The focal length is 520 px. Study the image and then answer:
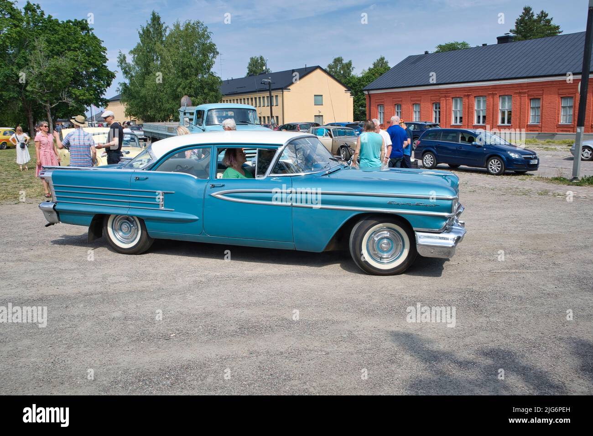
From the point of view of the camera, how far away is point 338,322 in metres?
4.70

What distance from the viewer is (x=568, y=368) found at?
378cm

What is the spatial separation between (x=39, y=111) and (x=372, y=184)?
56671 mm

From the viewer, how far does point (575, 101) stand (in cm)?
3500

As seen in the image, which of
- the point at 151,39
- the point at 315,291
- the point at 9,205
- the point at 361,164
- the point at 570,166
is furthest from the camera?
the point at 151,39

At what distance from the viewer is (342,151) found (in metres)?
23.7

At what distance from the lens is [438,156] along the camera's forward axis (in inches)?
749

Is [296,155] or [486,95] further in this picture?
[486,95]

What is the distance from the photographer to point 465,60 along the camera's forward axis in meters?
43.7

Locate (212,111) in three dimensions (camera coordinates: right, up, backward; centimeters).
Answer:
(-265, 333, -1641)

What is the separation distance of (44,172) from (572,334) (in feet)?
22.6

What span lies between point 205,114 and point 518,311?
43.4 ft

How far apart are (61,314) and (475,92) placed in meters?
41.3

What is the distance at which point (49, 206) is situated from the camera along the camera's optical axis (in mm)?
7305

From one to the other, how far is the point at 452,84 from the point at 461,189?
31.8 m

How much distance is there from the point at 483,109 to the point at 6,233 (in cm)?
3914

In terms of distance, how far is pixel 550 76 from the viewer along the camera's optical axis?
1421 inches

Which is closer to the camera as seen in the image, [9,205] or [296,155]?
[296,155]

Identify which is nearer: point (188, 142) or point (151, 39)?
point (188, 142)

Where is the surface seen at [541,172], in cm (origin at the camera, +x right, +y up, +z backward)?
(844, 158, -1797)

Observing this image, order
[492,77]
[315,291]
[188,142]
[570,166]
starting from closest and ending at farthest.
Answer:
[315,291], [188,142], [570,166], [492,77]

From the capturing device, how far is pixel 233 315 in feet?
16.0

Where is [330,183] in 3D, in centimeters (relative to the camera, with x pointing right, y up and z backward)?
(40, 41, -611)
